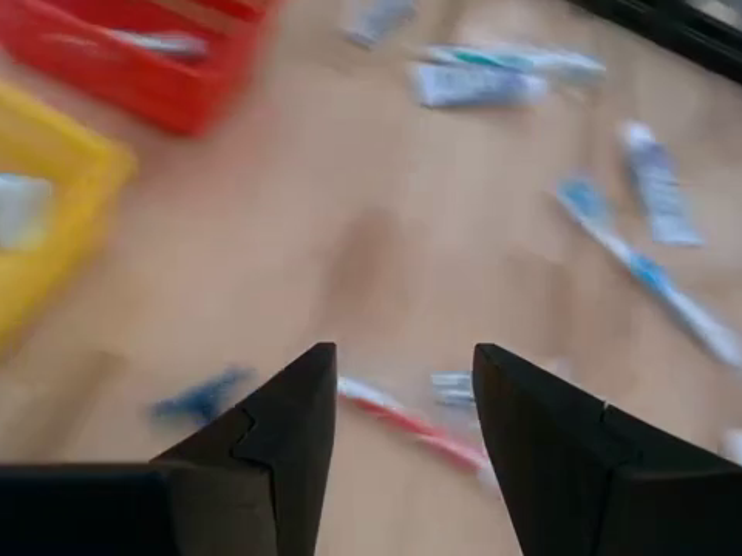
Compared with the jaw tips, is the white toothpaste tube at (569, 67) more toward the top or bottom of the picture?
top

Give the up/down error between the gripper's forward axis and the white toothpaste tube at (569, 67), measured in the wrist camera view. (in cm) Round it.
8 cm up

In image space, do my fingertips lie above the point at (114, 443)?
yes

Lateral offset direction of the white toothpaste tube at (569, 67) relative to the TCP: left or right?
right

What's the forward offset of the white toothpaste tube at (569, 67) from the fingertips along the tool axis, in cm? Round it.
approximately 36 cm

